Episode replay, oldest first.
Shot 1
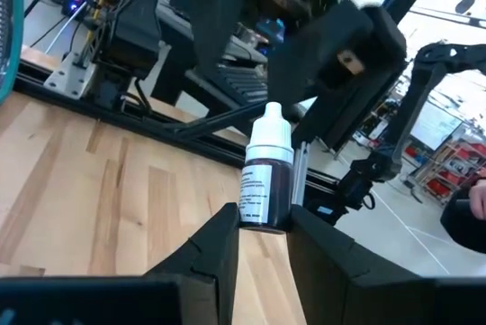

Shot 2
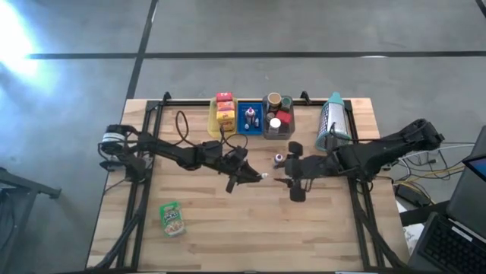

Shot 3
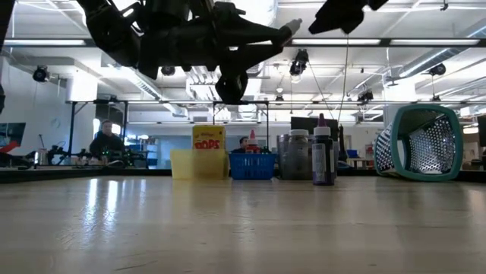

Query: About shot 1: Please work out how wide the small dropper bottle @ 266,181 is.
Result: 0.7 in.
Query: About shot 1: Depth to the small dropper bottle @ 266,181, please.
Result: 3.8 in.
